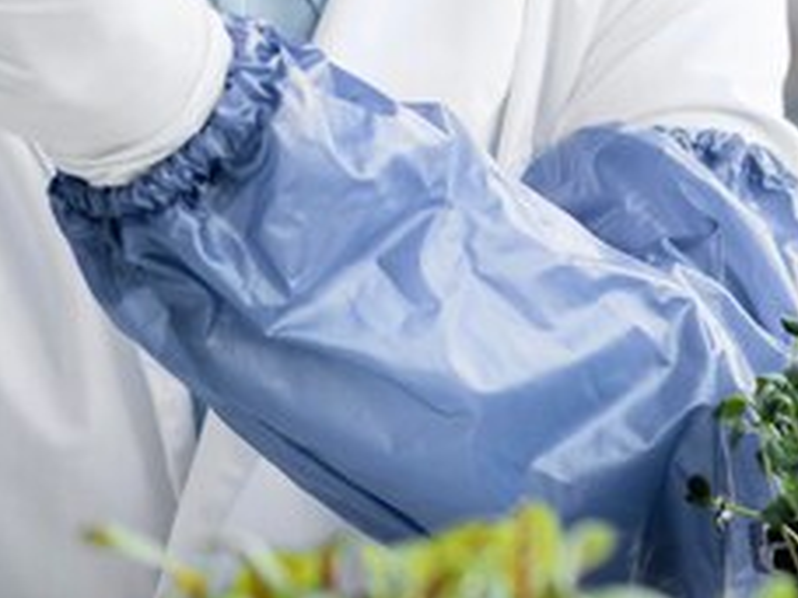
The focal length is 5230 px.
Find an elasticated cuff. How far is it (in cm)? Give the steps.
Position in the image: (208, 145)
Endpoints: (92, 218), (288, 57)
Span in pixels = √((288 - 92)² + (218 - 57)²) = 254 px
True span ≈ 6.9 cm
Depth = focal length · true span / span in pixels = 5230 · 6.9 / 254 = 142.1 cm
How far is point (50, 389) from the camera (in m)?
1.627
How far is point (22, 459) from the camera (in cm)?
161.9
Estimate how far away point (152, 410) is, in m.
1.617
